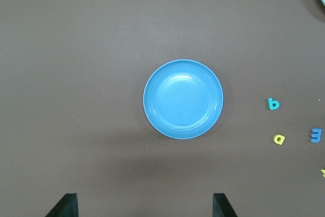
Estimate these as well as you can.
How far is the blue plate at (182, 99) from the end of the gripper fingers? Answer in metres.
0.433 m
